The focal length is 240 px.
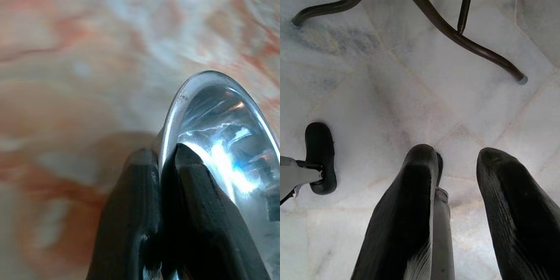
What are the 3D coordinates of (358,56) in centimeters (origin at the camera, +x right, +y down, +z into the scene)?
(-17.0, -23.3, 66.3)

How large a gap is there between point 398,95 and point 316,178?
0.977ft

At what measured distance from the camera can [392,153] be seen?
2.181 ft

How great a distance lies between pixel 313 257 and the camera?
69.7cm

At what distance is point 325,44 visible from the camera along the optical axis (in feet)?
2.19

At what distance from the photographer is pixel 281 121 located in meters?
0.68

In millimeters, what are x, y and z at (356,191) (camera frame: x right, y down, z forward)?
(-178, 143, 675)

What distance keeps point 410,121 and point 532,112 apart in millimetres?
341

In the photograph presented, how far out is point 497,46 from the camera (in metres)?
0.63

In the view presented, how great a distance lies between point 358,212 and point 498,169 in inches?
26.07

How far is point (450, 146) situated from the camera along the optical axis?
65.2 cm

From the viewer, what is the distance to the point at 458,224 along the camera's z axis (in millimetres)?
654

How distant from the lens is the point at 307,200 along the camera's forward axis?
0.69m

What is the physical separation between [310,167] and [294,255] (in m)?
0.31

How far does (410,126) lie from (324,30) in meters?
0.36

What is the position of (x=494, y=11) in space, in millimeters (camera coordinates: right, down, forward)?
(205, -355, 633)

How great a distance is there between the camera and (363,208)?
0.68 meters

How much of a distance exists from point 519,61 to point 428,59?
0.25 meters
